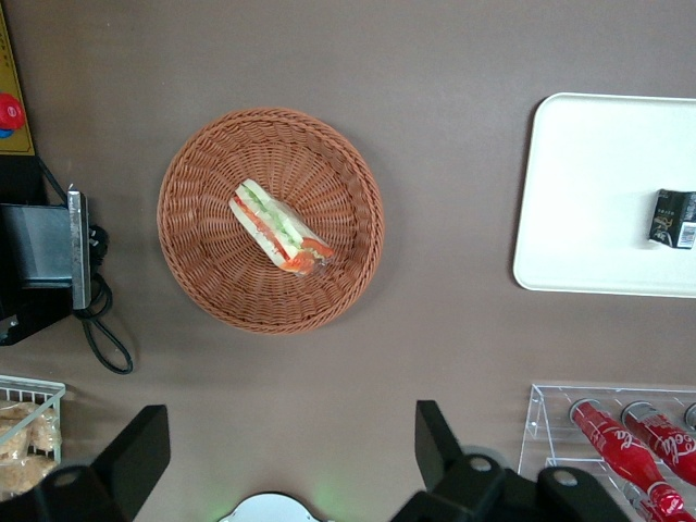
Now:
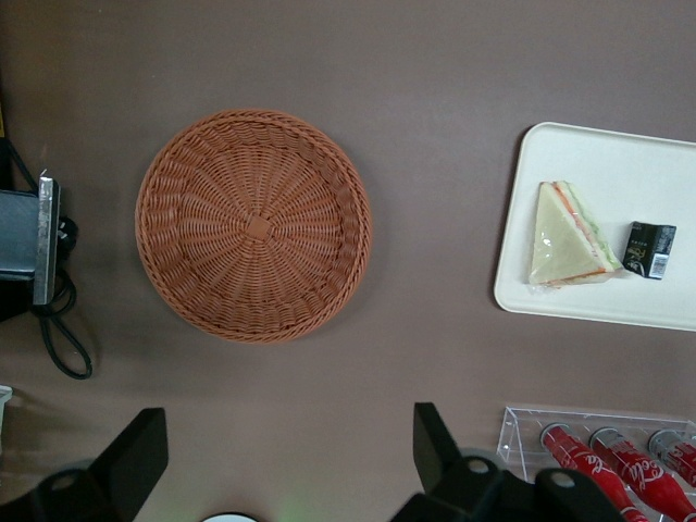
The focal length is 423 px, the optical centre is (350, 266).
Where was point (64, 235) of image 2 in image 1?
[96, 242]
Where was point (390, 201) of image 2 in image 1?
[402, 187]
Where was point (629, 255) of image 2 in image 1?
[655, 225]
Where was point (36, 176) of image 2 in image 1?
[65, 189]
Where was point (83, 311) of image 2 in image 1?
[119, 312]
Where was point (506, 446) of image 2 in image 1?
[533, 423]
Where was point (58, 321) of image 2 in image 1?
[98, 322]
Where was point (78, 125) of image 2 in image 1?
[99, 137]
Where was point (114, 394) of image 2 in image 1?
[155, 386]
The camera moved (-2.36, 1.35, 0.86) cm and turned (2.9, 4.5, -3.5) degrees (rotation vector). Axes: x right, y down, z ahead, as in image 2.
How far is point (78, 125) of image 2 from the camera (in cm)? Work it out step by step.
In image 1: (99, 137)
Lens distortion: small
With the camera's turn undone = (99, 137) rotated by (-2.9, -4.5, 3.5) degrees = (64, 138)
Shift in x = 64 − 78 = -14 px
Pixels from centre = 64 − 350 = -286 px
Depth = (focal length × move right − pixels from centre × move ahead) ÷ shift = (423 × (-2.36) − (-286) × 0.86) ÷ (-14) = (-998.28 − (-245.96)) ÷ (-14) = -752.32 ÷ (-14) = 53.7 cm
